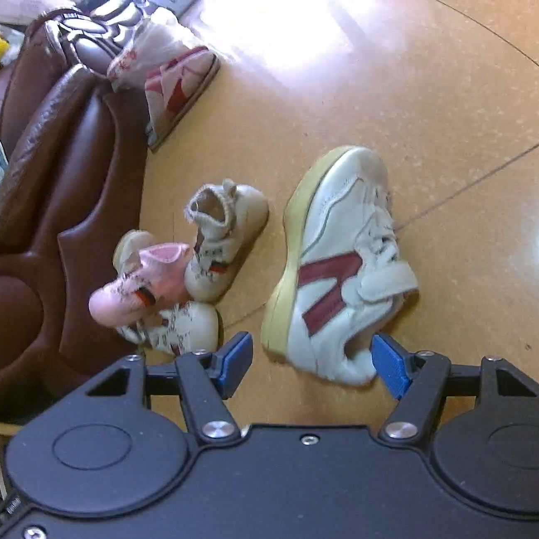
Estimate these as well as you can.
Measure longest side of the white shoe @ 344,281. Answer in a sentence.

The actual length of the white shoe @ 344,281 is close to 12.9 cm.

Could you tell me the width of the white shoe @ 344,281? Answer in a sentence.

For the white shoe @ 344,281, the width is 7.3 cm.

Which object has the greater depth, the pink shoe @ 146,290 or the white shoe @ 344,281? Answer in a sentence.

Of the pink shoe @ 146,290 and the white shoe @ 344,281, the more remote from the camera is the pink shoe.

